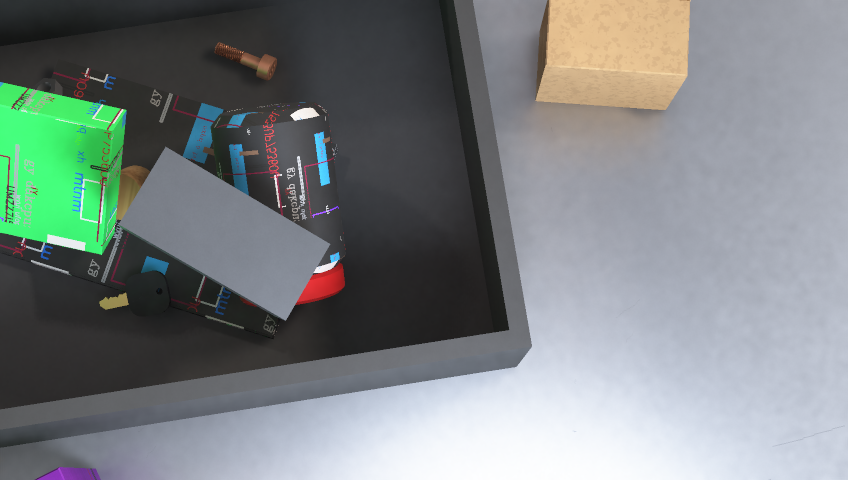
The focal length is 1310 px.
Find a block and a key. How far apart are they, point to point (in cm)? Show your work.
Block: pixel (224, 234), depth ≈ 66.3 cm
Key: pixel (142, 294), depth ≈ 78.5 cm
Difference across the image ≈ 7.6 cm
Depth difference = 78.5 - 66.3 = 12.2 cm
Total distance = √(difference across the image² + depth difference²) = √(7.6² + 12.2²) = 14.4 cm
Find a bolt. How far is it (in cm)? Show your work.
Location: (249, 60)
Edge pixels: (216, 47), (274, 70)
Size in the image = √((274 - 216)² + (70 - 47)²) = 62 px
True size ≈ 4.0 cm
Distance from the camera = focal length × true size / size in the image = 1310 × 4.0 / 62 = 84.5 cm
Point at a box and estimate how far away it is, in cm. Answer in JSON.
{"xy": [613, 52], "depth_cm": 75.5}
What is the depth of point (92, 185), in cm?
73.1
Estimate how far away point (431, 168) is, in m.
0.813
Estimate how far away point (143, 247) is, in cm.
79.4
